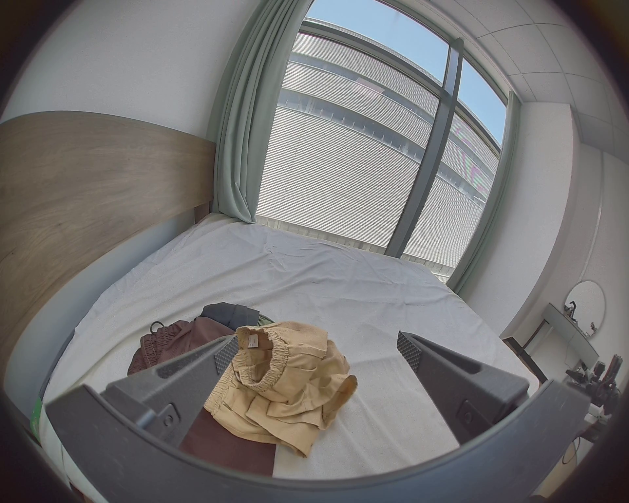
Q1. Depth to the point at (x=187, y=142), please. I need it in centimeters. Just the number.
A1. 60.3

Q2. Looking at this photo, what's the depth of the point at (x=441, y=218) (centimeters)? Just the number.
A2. 142.2

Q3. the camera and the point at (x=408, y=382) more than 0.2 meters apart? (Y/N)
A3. Y

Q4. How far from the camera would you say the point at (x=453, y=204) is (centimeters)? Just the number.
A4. 137.6

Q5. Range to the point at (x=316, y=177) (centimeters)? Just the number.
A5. 120.0

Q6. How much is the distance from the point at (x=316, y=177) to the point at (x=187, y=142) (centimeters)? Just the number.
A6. 86.7

